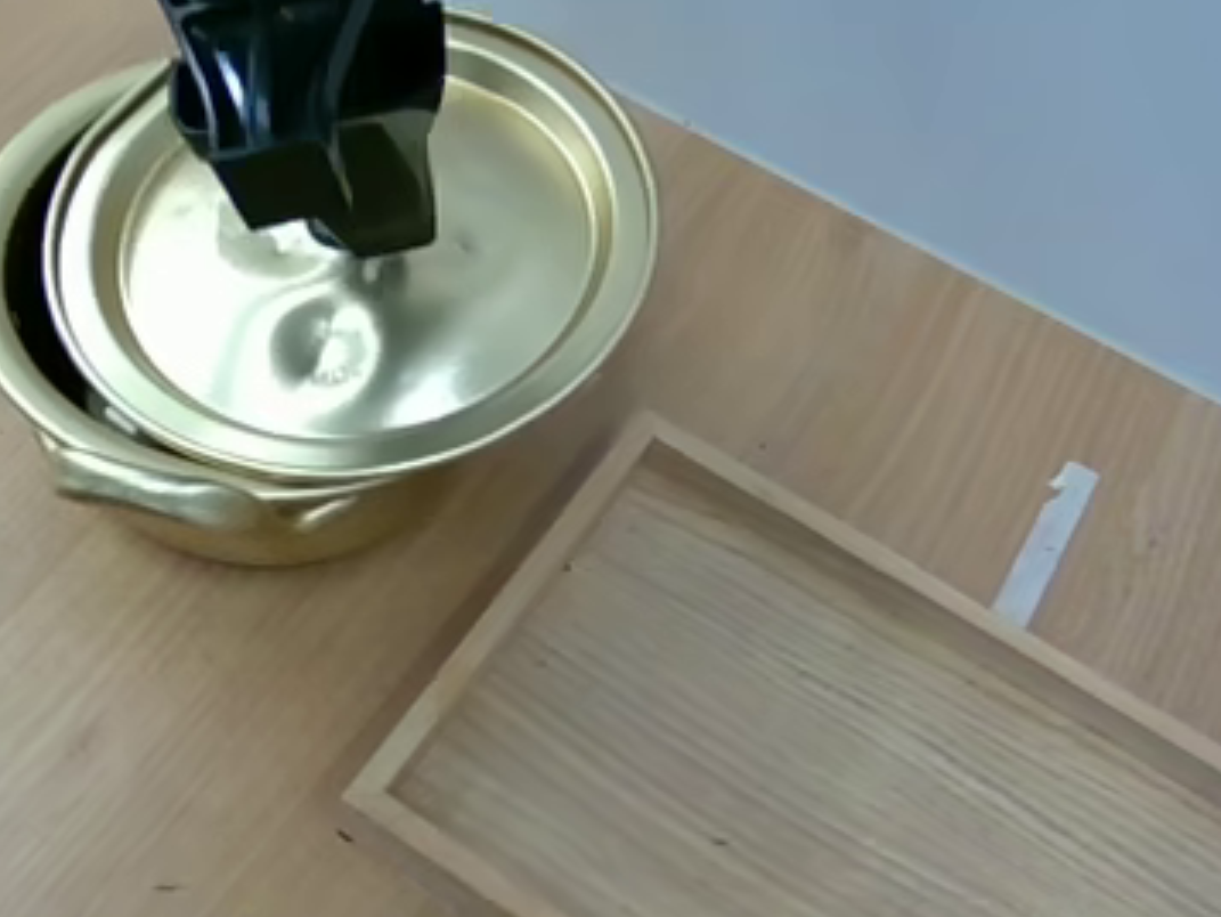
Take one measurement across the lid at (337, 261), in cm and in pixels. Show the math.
Physical size ≈ 16.5 cm
Endpoints: (60, 327), (650, 188)
Apparent size = √((650 − 60)² + (327 − 188)²) = 606 px
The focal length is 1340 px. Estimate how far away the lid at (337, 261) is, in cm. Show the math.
Distance from the camera = focal length × physical size / apparent size = 1340 × 16.5 / 606 = 36.5 cm
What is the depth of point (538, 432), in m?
0.43
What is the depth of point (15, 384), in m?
0.34
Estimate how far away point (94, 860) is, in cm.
35.6
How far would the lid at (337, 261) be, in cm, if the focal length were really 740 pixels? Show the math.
Distance from the camera = focal length × physical size / apparent size = 740 × 16.5 / 606 = 20.1 cm
